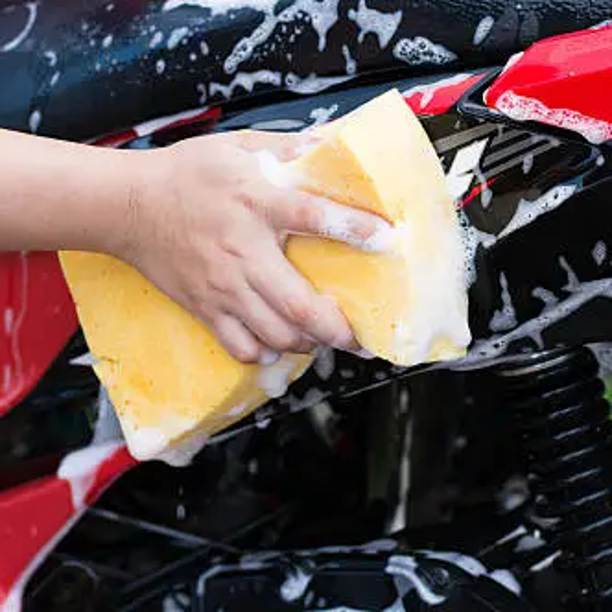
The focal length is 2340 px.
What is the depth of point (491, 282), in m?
1.145
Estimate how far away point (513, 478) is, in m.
1.446
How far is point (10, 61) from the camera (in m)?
1.343
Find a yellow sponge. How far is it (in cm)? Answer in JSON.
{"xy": [364, 286], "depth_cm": 113.1}
